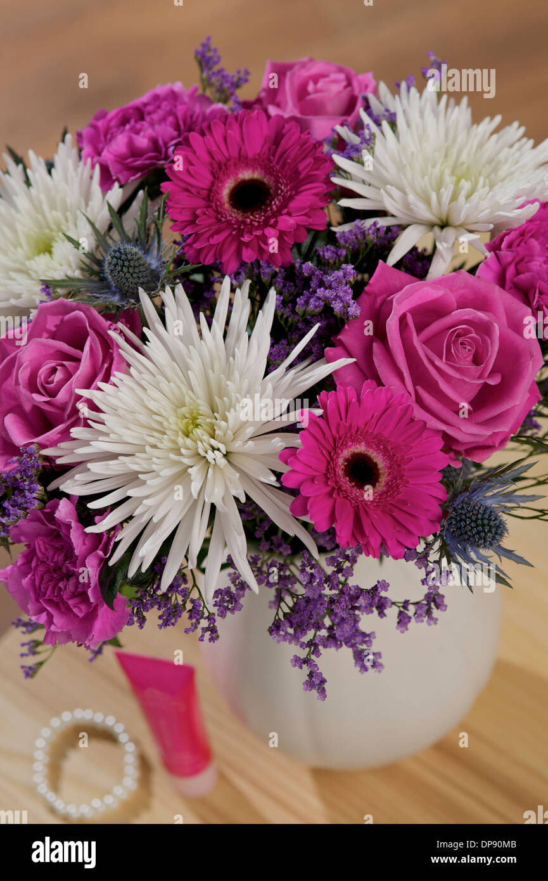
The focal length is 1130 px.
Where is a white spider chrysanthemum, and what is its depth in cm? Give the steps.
Location: (192, 435)
Endpoints: (131, 575), (248, 282)
Span in the image = √((248 - 131)² + (575 - 282)²) = 315 px
Actual span ≈ 13.7 cm
Distance from the camera = focal length · actual span / span in the image = 1130 · 13.7 / 315 = 49.1 cm
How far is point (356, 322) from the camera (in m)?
0.490
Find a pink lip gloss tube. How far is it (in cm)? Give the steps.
Location: (173, 720)
Endpoints: (142, 655), (205, 794)
Span in the image = √((205 - 142)² + (794 - 655)²) = 153 px
Actual span ≈ 8.7 cm
Distance from the camera = focal length · actual span / span in the image = 1130 · 8.7 / 153 = 64.3 cm
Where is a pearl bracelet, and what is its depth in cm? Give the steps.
Location: (95, 802)
Endpoints: (66, 710), (101, 812)
Span in the image = √((101 - 66)² + (812 - 710)²) = 108 px
Actual span ≈ 6.6 cm
Distance from the camera = focal length · actual span / span in the image = 1130 · 6.6 / 108 = 69.1 cm
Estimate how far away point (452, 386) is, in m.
0.480
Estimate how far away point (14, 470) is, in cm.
49.1
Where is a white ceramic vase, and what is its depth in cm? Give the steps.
Location: (356, 697)
Endpoints: (225, 697), (494, 652)
Span in the image = √((494 - 225)² + (697 - 652)²) = 273 px
Actual span ≈ 14.4 cm
Distance from the camera = focal length · actual span / span in the image = 1130 · 14.4 / 273 = 59.6 cm
